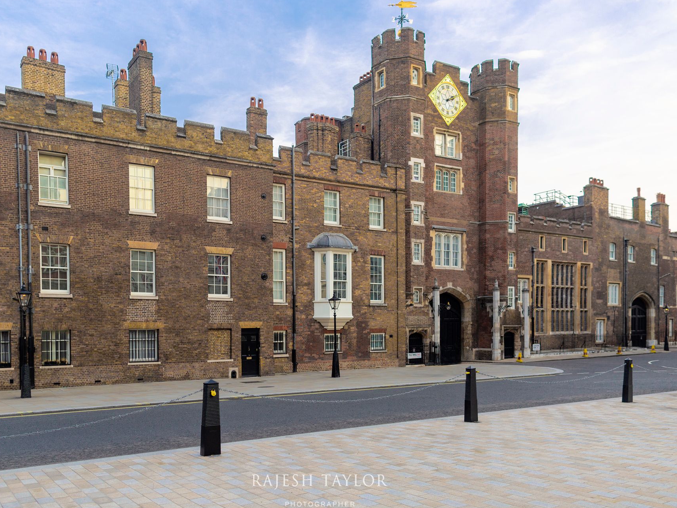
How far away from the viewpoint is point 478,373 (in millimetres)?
27452

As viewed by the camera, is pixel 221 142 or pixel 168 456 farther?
pixel 221 142

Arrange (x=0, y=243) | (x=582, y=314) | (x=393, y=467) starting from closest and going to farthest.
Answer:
1. (x=393, y=467)
2. (x=0, y=243)
3. (x=582, y=314)

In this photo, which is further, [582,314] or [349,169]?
[582,314]

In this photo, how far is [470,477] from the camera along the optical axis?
8448mm

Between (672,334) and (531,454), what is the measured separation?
181 feet

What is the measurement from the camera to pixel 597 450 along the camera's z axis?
408 inches

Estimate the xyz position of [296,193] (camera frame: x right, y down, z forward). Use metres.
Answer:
(-2.09, -3.01, 29.09)

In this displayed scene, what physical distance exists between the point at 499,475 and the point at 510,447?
2173 millimetres

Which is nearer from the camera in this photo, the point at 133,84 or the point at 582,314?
the point at 133,84

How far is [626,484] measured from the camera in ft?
26.7

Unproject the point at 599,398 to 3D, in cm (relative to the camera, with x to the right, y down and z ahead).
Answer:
(797, 443, 1827)

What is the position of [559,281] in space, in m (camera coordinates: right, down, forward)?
(16.54, 2.04, 44.65)

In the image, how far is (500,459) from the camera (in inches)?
377

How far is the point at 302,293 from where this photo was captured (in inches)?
1143

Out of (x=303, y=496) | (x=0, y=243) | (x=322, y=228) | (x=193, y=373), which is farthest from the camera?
(x=322, y=228)

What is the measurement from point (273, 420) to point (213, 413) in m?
4.31

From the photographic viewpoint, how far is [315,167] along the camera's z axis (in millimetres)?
29860

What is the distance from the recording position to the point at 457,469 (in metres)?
8.88

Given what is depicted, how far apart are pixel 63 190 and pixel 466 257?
963 inches

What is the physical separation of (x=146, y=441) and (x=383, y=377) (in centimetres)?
1594

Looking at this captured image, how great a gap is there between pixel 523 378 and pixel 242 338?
12.5 meters

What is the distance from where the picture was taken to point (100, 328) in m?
22.1
